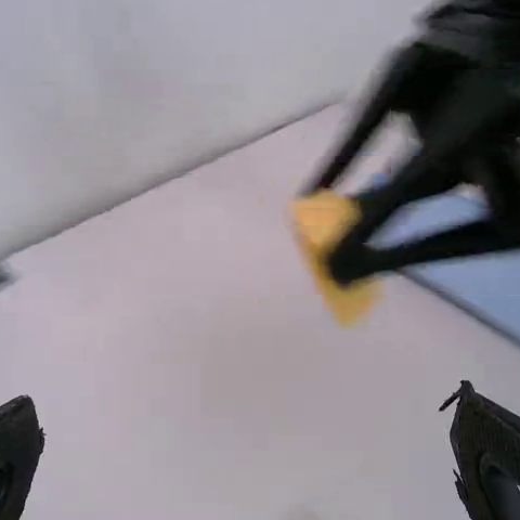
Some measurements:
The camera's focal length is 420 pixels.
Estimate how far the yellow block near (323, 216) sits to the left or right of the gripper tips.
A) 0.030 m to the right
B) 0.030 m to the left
A
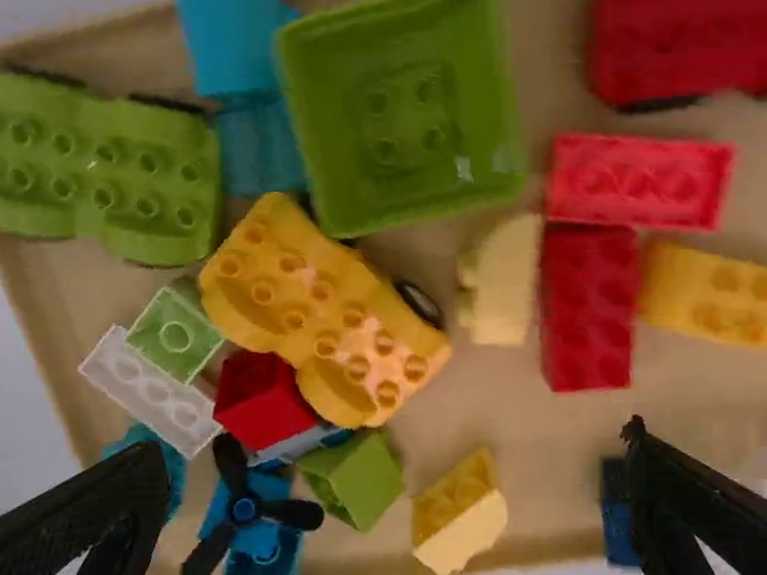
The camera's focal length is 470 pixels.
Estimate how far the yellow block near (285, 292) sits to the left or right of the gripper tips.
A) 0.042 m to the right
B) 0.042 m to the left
B
